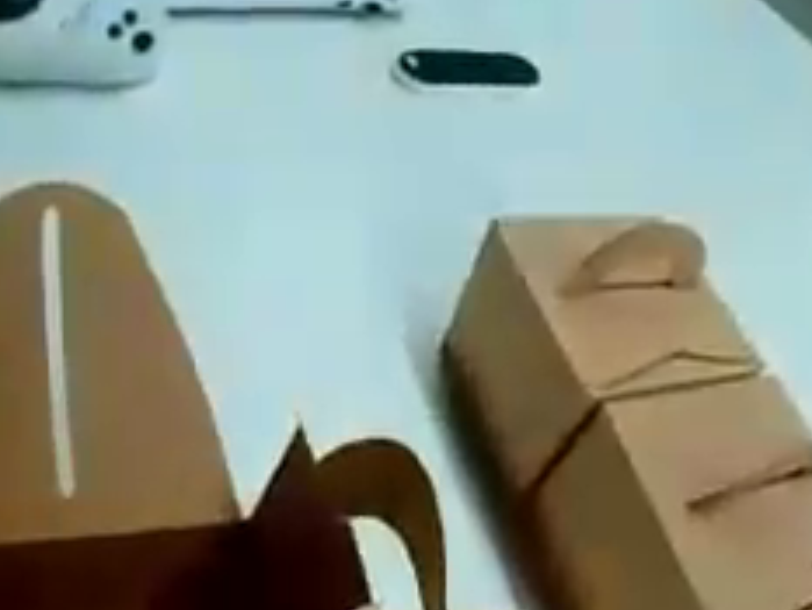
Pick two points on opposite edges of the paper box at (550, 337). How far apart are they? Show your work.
Physical span ≈ 12.1 cm
Opposite edges: (459, 385), (703, 257)
Span in pixels = √((703 - 459)² + (385 - 257)²) = 276 px
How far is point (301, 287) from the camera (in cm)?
36.2
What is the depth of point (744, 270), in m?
0.481
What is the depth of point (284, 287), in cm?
35.9
